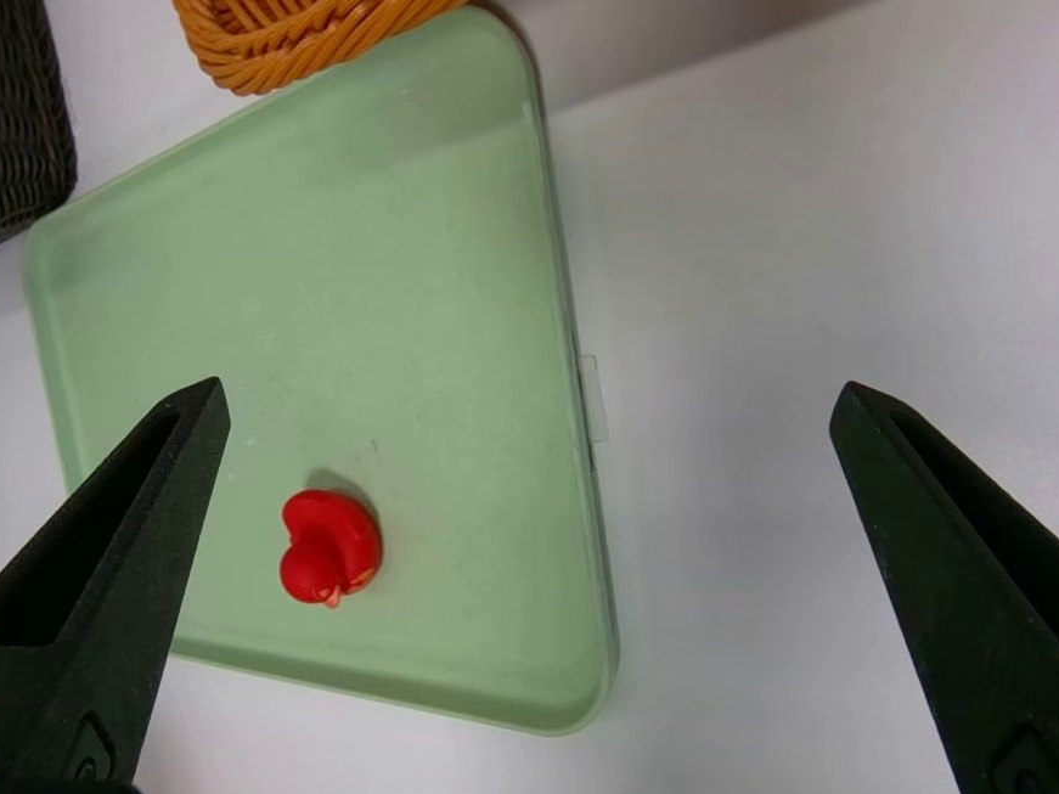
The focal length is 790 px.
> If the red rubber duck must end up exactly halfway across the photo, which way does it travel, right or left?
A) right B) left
A)
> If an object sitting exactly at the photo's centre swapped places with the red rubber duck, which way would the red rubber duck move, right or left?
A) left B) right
B)
